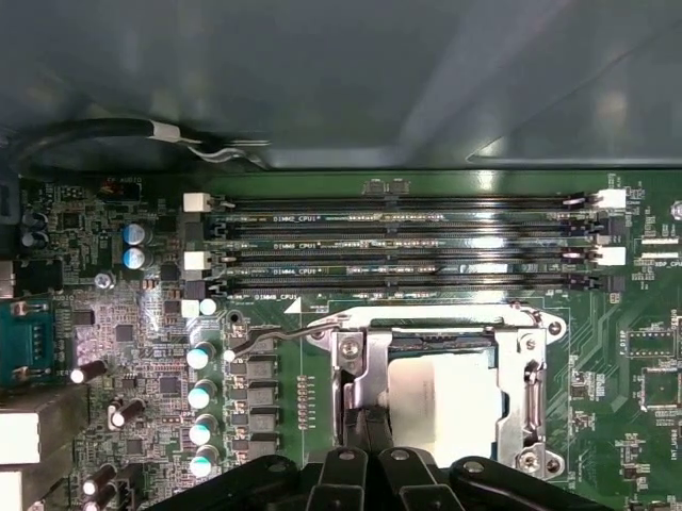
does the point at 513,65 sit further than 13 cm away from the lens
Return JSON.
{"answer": false}
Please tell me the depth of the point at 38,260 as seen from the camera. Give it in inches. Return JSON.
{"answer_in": 6.0}
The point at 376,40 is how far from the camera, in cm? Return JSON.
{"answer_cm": 7.3}
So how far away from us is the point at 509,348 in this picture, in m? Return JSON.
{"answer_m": 0.163}
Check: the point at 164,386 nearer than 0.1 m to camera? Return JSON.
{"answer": false}
